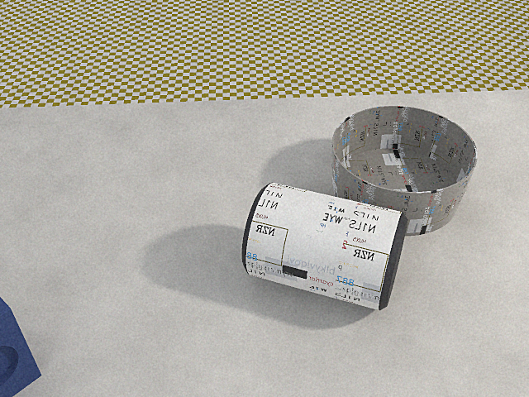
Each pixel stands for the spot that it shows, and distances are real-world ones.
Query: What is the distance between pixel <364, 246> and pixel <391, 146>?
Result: roughly 0.21 m
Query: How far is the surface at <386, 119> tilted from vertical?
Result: roughly 3 deg
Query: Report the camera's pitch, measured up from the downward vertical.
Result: roughly 48 deg
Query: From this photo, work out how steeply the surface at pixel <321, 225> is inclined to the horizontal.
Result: roughly 24 deg
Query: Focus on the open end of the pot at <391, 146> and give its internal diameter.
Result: roughly 0.12 m
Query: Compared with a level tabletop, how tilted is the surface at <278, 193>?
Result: roughly 9 deg
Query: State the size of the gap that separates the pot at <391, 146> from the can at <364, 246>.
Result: roughly 0.02 m
